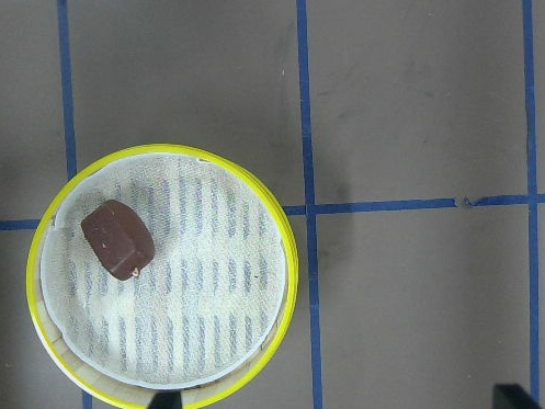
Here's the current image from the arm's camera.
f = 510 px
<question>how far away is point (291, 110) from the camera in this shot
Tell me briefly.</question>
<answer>Point (291, 110) appears at a camera distance of 528mm.</answer>
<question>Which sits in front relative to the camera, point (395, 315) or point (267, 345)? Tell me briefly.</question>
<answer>Checking point (395, 315) against point (267, 345), the one with less depth is point (267, 345).</answer>
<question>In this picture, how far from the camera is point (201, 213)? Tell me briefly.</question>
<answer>Point (201, 213) appears at a camera distance of 453mm.</answer>
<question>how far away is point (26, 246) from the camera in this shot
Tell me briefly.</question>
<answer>Seen from the camera, point (26, 246) lies at a depth of 540mm.</answer>
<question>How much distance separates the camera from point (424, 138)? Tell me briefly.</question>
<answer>From the lens, point (424, 138) is about 527mm away.</answer>
